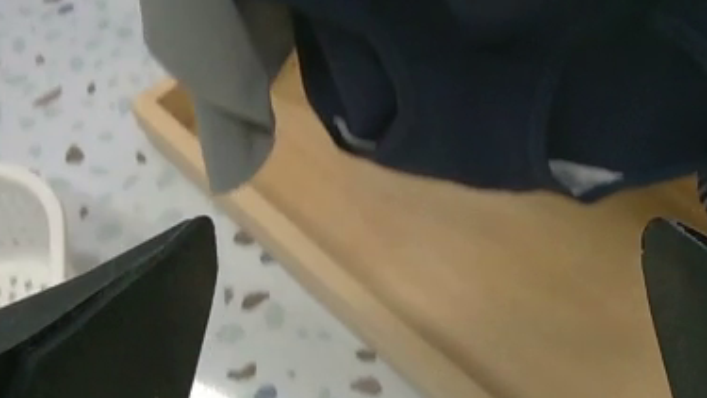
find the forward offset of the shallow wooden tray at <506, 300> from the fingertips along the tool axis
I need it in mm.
The shallow wooden tray at <506, 300>: 159 mm.

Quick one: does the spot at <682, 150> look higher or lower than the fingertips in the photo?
The spot at <682, 150> is higher in the photo.

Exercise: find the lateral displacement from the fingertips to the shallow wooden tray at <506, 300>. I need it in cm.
Probably 4.9 cm to the right.

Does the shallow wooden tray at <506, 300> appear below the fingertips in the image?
Yes.

